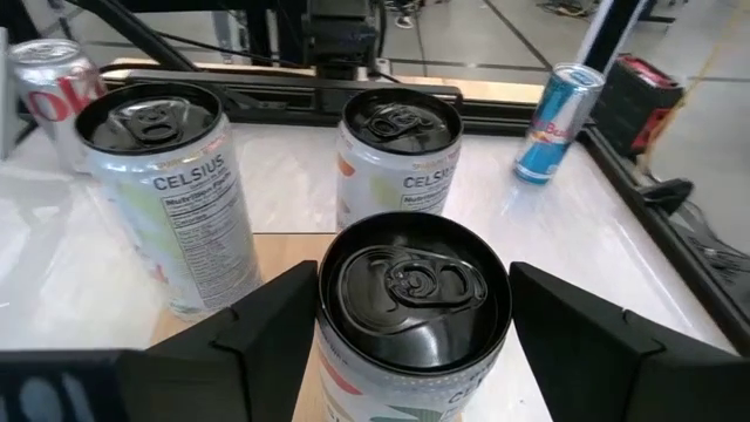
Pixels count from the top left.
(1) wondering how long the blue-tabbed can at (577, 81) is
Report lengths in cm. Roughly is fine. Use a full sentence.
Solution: Taking its longest dimension, the blue-tabbed can at (577, 81) measures about 14cm.
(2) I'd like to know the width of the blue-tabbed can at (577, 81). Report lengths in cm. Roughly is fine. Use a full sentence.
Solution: To fit around the blue-tabbed can at (577, 81), the fingers should spread 5cm.
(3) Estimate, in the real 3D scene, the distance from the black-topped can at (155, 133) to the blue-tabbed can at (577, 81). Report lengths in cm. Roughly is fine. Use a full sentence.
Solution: The real-world distance between the black-topped can at (155, 133) and the blue-tabbed can at (577, 81) is approximately 40cm.
